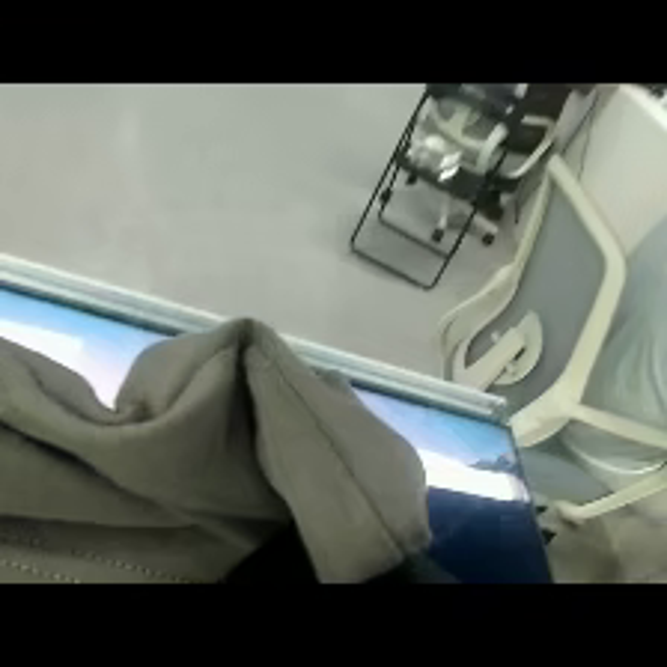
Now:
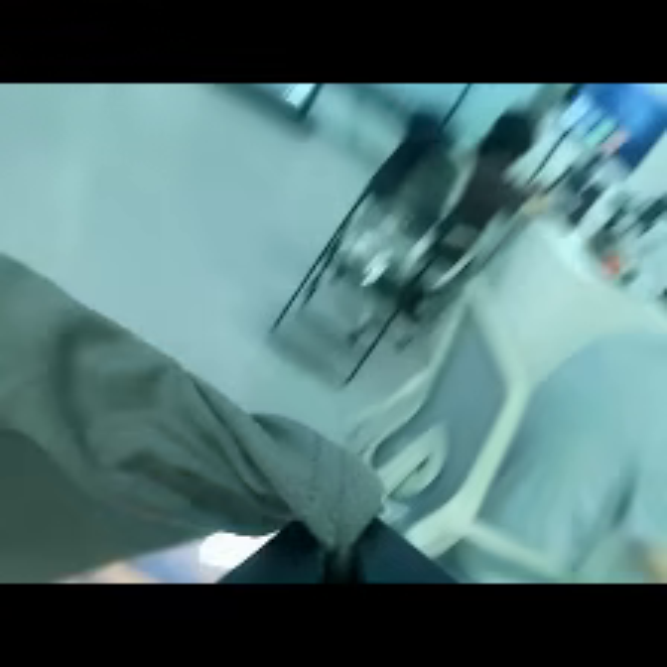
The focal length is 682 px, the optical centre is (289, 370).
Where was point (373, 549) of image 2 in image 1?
on the gripper
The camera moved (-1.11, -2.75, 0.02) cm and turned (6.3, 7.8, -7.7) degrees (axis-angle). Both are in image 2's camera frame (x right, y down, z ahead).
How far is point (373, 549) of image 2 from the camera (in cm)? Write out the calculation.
In image 1: it moves with the camera, so can't triangulate
Depth ~ 13.2 cm
